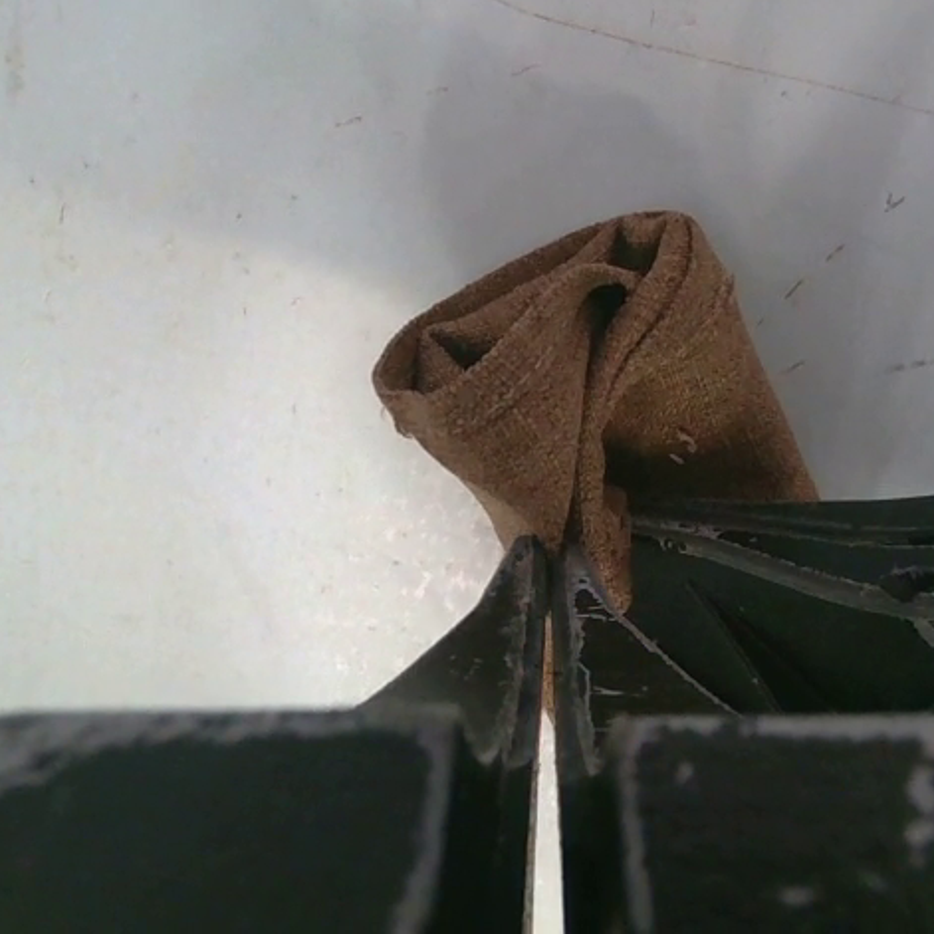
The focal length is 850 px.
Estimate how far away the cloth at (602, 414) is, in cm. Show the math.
True size ≈ 5.7 cm
Opposite edges: (470, 491), (745, 332)
Size in the image = √((745 − 470)² + (491 − 332)²) = 318 px
Depth = focal length × true size / size in the image = 850 × 5.7 / 318 = 15.2 cm
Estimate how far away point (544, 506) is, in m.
0.14
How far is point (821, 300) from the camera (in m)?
0.19
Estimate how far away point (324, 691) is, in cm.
21.9
